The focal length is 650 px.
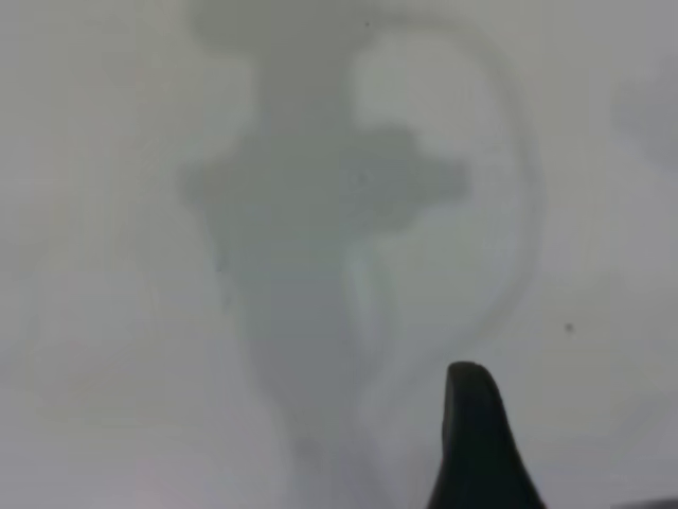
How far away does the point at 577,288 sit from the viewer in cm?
39.6

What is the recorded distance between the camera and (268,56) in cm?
35.7

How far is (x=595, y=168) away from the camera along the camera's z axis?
0.375m

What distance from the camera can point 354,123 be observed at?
0.368m

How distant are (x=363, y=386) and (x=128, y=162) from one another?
0.197 m

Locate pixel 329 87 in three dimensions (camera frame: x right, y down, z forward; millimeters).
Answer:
(-9, -97, 362)

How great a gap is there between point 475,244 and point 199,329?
0.579 feet

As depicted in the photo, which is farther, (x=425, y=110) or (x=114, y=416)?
(x=114, y=416)

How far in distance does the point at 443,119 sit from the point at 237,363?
0.638 ft

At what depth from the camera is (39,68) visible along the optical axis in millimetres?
358

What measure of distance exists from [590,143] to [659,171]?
44 mm

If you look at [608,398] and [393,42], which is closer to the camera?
[393,42]

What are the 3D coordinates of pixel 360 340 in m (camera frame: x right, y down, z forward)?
(0.009, 0.049, 0.405)

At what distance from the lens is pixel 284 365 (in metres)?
0.410

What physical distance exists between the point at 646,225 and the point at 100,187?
0.319m

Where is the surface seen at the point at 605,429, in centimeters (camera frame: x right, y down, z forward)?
(16.7, 10.9, 42.3)

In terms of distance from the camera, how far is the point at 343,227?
38.5 centimetres

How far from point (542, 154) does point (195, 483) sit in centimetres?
30.3

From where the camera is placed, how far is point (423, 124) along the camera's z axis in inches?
14.48

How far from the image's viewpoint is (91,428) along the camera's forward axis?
0.422 m

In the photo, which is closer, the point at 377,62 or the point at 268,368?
the point at 377,62
